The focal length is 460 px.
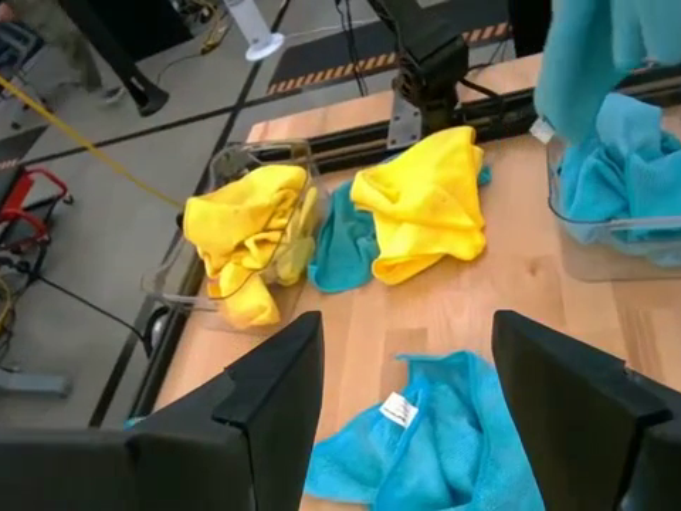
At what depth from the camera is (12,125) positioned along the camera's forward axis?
15.459 ft

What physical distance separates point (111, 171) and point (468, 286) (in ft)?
10.624

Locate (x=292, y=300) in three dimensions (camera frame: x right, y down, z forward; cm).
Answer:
(-6.1, 5.8, 60.1)

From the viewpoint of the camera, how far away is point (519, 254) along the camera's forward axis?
0.505 meters

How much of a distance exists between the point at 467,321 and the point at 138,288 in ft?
6.958

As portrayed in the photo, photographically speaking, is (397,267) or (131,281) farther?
(131,281)

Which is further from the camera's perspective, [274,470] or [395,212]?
[395,212]

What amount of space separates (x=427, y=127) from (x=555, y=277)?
0.933ft

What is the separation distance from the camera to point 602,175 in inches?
15.80

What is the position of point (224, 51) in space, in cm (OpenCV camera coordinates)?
(-90.6, -160.4, 367.4)

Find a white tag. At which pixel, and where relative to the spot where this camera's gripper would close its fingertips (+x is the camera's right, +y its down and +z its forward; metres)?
(399, 409), offset (0.034, 0.110, 0.277)

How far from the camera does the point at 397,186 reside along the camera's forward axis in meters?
0.577

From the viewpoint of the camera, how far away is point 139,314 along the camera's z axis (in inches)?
84.79

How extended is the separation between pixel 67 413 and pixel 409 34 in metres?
2.072

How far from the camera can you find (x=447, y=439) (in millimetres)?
377

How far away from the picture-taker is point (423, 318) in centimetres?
50.6

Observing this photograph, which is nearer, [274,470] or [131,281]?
[274,470]

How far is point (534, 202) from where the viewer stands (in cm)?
54.0
